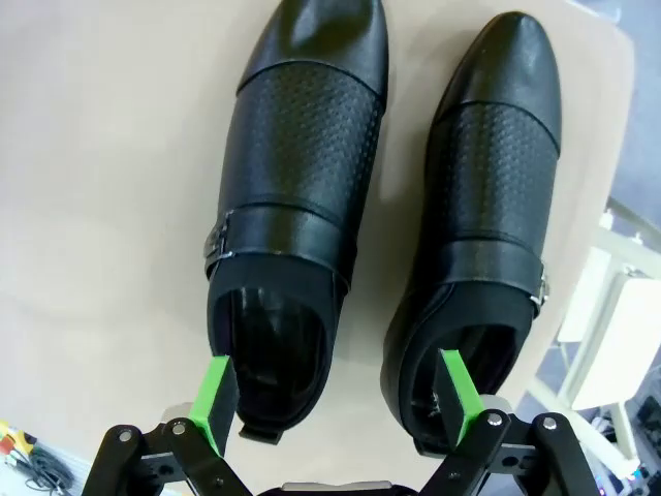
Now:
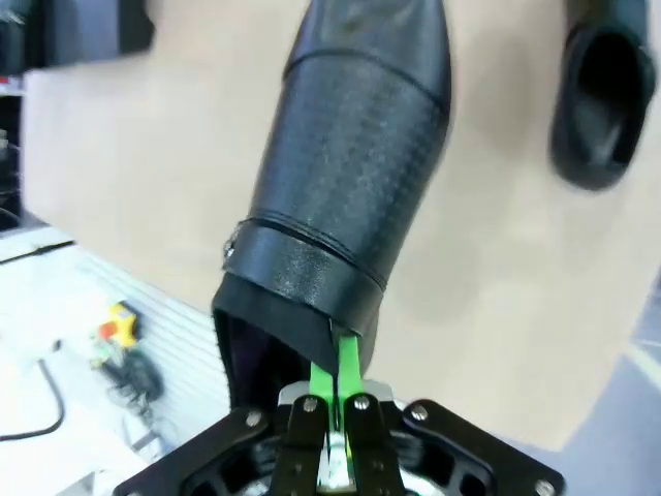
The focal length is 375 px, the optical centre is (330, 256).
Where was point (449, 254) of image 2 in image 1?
[292, 434]
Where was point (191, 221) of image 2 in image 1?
[42, 396]
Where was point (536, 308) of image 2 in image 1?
[385, 458]
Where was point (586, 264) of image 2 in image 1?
hidden
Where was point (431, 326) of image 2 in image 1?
[290, 476]
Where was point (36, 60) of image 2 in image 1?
out of view
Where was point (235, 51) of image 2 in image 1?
[15, 235]
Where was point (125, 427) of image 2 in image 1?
out of view
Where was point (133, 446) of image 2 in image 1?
out of view
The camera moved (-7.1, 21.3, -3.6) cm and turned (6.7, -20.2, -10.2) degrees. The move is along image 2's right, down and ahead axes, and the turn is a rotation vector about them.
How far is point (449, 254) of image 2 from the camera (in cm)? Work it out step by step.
Match in image 1: (292, 434)
Lens distortion: too large to triangulate
Depth by eye ~ 34.7 cm
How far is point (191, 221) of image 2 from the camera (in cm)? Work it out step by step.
Match in image 1: (42, 396)
Lens distortion: too large to triangulate
Depth by eye ~ 47.3 cm
